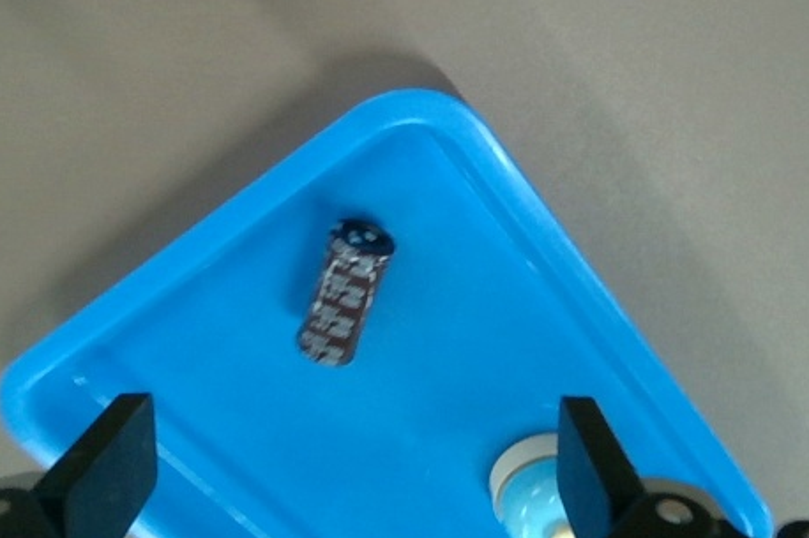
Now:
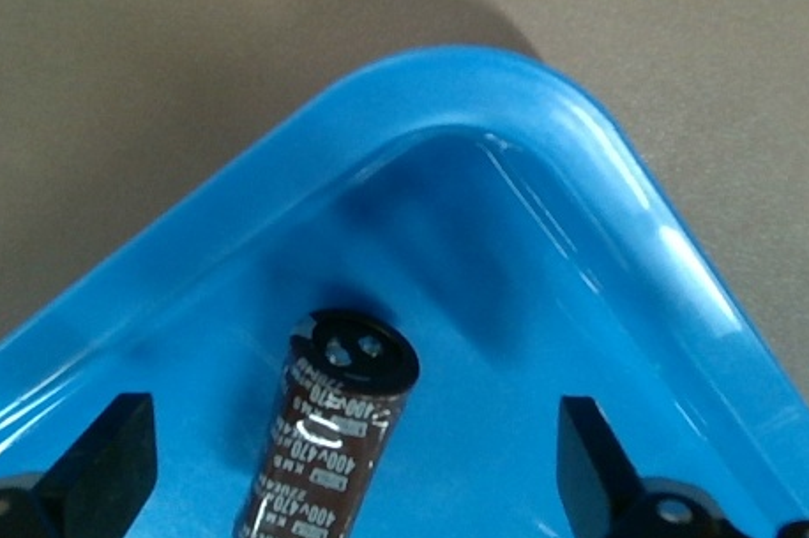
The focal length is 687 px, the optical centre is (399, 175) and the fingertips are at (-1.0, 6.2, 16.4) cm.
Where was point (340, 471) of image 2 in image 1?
[356, 297]
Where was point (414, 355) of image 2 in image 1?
[393, 239]
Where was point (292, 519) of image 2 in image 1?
[330, 325]
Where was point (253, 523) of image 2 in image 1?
[308, 329]
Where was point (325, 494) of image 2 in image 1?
[349, 310]
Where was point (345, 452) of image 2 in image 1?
[360, 286]
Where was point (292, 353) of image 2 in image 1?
[330, 237]
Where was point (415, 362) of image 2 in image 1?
[394, 244]
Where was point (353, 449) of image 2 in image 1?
[364, 285]
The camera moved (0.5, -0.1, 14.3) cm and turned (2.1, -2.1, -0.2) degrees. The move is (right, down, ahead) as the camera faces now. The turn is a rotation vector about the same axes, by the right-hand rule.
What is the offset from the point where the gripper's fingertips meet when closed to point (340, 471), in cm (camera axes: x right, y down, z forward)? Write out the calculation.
Match in image 1: (356, 297)
Lens distortion: small
With the camera's turn undone = (356, 297) rotated by (-2.1, 2.1, 0.2) degrees = (381, 323)
Disparity in y = 323 - 471 = -148 px
Pixels from centre = 323 - 175 = 148 px
Depth = (focal length * move down - pixels from centre * move ahead) / disparity = (687 * (-0.1) - 148 * 14.3) / (-148) = (-68.7 - 2116.4) / (-148) = -2185.1 / (-148) = 14.8 cm
Right of the camera = (x - centre x) * depth / focal length = (340 - 399) * 14.8 / 687 = -1.3 cm
Down from the camera = (y - centre y) * depth / focal length = (471 - 175) * 14.8 / 687 = 6.4 cm
From the fingertips = (right, down, depth) - fingertips = (-1.3, 6.4, 14.8) - (-1.0, 6.2, 16.4) = (-0.3, 0.2, -1.6) cm
Between the fingers? yes
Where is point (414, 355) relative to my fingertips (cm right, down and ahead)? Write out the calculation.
Match in image 1: (393, 239)
Lens distortion: small
With the camera's turn undone = (393, 239) rotated by (-2.1, 2.1, 0.2) degrees = (418, 265)
Disparity in y = 265 - 355 = -90 px
Pixels from centre = 265 - 175 = 90 px
Depth = (focal length * move down - pixels from centre * move ahead) / disparity = (687 * (-0.1) - 90 * 14.3) / (-90) = (-68.7 - 1287) / (-90) = -1355.7 / (-90) = 15.1 cm
Right of the camera = (x - centre x) * depth / focal length = (414 - 399) * 15.1 / 687 = 0.3 cm
Down from the camera = (y - centre y) * depth / focal length = (355 - 175) * 15.1 / 687 = 4.0 cm
From the fingertips = (right, down, depth) - fingertips = (0.3, 4.0, 15.1) - (-1.0, 6.2, 16.4) = (1.3, -2.2, -1.3) cm
Between the fingers? no
